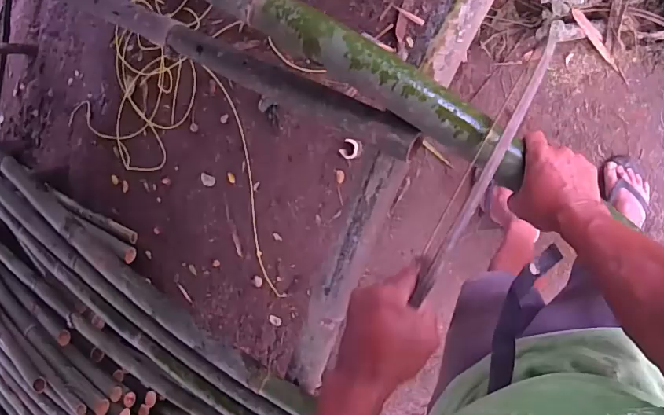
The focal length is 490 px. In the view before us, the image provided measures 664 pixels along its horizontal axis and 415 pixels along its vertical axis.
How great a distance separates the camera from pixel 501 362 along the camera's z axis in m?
0.431

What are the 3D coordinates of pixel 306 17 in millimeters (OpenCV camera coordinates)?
(-38, -208, 512)

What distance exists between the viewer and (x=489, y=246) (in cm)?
117.5

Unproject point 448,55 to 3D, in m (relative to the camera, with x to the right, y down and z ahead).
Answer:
(0.126, -0.176, 0.527)

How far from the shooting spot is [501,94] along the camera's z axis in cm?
109.5

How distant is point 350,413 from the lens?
353 millimetres

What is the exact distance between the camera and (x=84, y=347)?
1.297 metres

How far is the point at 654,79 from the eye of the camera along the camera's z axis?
35.65 inches

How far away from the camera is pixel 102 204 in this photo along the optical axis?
6.011 feet

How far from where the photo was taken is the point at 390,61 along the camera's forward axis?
0.505 metres

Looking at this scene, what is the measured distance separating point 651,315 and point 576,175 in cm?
19.3

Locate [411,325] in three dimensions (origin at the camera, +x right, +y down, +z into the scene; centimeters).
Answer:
(6.2, 9.5, 37.7)

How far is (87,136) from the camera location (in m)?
1.840
